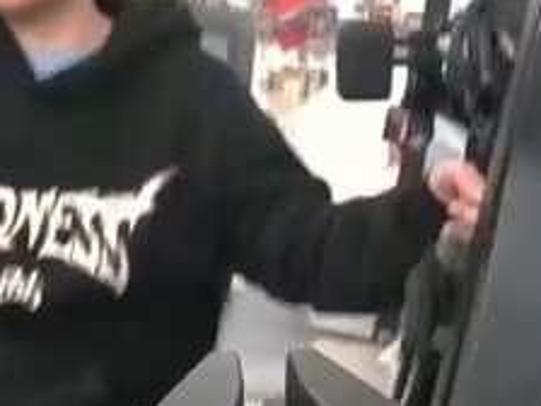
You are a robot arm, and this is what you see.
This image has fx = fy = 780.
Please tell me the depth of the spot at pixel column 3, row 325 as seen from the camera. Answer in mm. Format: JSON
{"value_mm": 627}
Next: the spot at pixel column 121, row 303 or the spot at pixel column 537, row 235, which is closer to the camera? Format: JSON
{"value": "spot at pixel column 537, row 235"}
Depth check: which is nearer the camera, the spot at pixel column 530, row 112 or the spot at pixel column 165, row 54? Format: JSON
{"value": "spot at pixel column 530, row 112"}
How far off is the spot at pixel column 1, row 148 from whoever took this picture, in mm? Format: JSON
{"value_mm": 618}
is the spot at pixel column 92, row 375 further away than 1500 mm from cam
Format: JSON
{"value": false}
